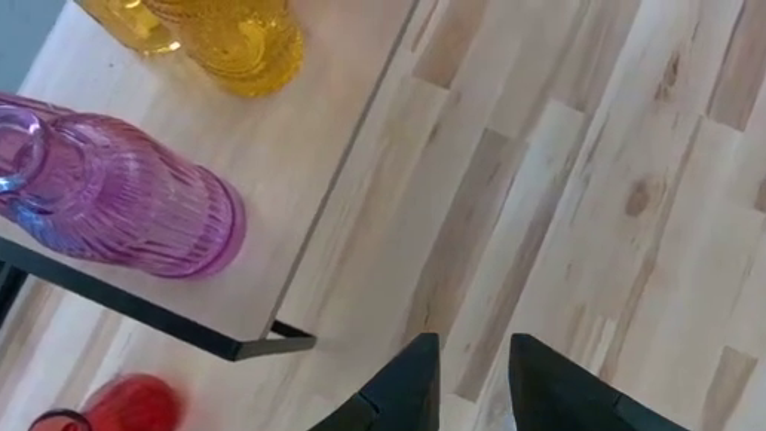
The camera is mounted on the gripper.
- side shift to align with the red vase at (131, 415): Left 0.24 metres
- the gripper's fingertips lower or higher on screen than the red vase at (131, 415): Higher
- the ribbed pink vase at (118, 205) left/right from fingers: Left 0.13 metres
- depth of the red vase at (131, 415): 0.35 metres
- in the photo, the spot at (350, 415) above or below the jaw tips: Below
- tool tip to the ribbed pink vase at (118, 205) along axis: 0.08 metres
